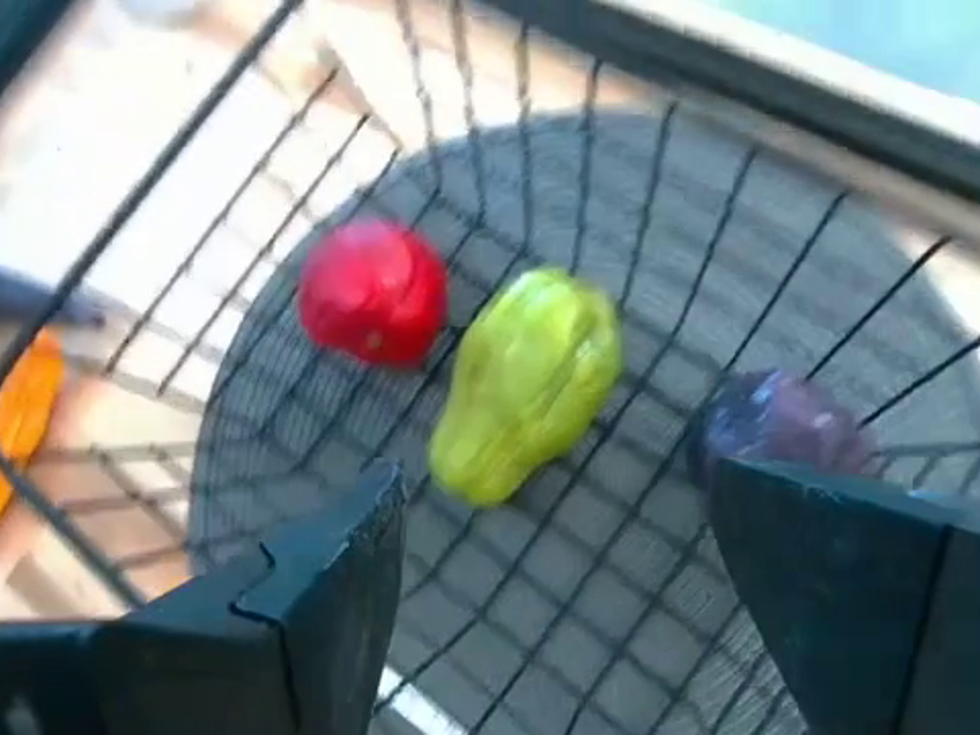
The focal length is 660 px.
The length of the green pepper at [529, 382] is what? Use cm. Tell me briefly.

Roughly 10.3 centimetres.

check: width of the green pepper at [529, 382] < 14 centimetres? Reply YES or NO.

YES

